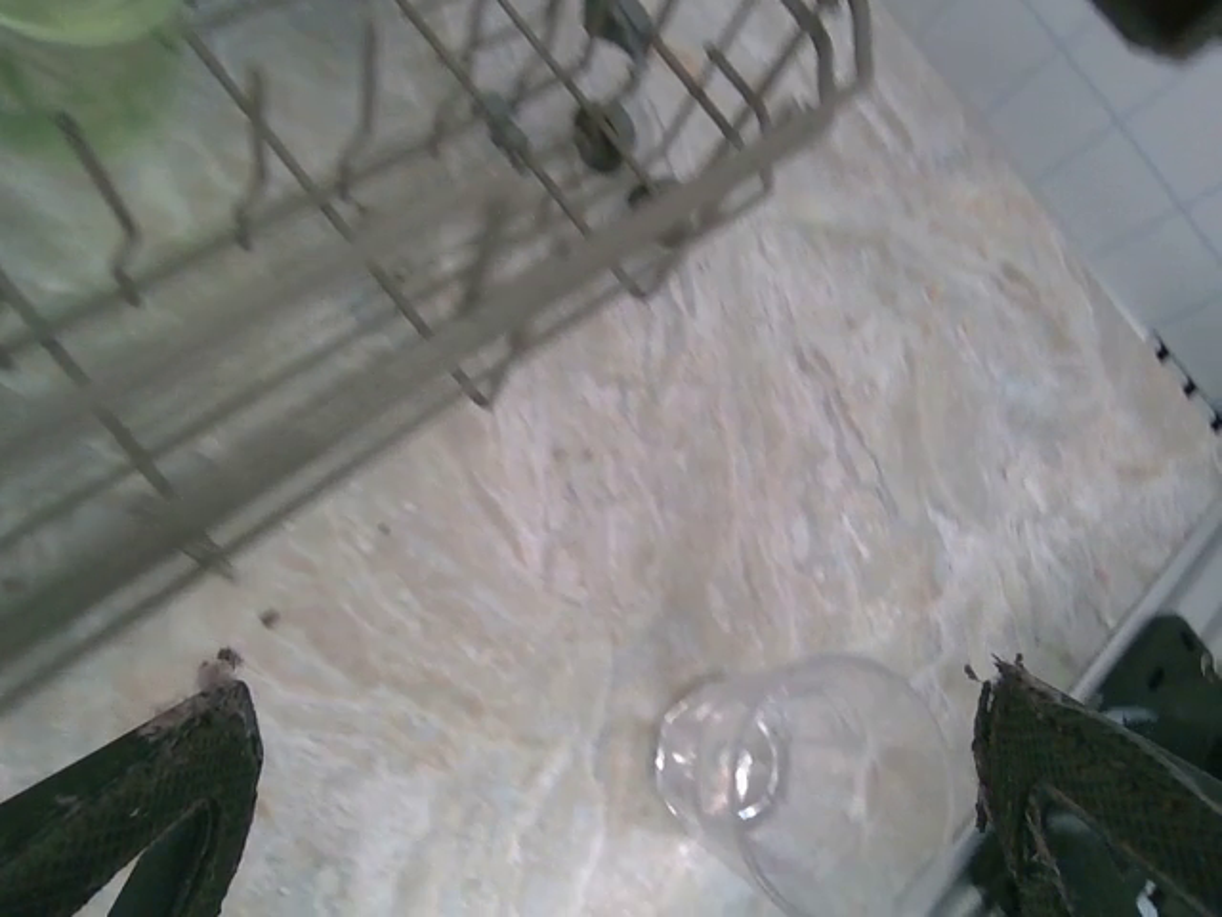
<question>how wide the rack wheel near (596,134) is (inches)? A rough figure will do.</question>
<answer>1in</answer>
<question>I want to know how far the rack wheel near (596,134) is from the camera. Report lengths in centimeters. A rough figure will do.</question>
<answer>36cm</answer>
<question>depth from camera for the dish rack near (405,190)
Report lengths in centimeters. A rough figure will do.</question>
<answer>35cm</answer>
